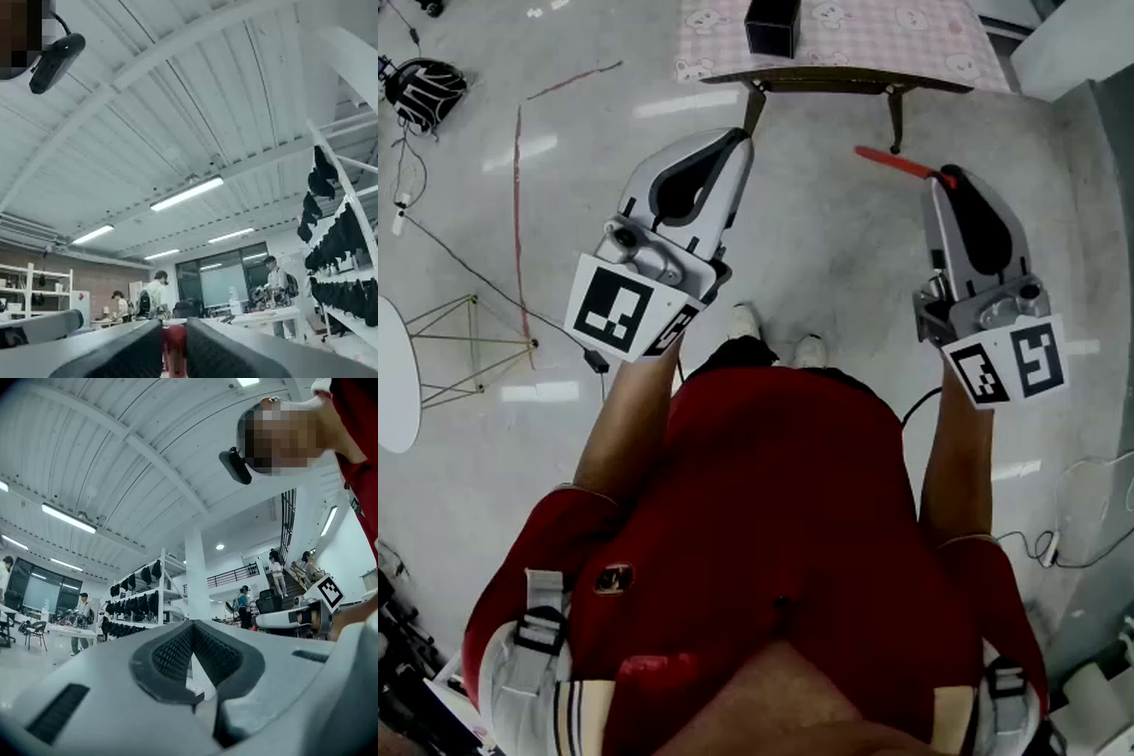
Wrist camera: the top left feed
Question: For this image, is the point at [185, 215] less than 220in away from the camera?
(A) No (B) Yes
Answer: (B)

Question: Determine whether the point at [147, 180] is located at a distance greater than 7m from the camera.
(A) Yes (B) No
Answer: (B)

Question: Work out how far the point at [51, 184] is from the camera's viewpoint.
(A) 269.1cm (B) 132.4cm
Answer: (A)

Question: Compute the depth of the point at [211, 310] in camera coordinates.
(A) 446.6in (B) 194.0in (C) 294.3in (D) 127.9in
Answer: (B)

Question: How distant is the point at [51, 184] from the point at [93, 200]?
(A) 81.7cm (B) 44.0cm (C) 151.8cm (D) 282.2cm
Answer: (A)

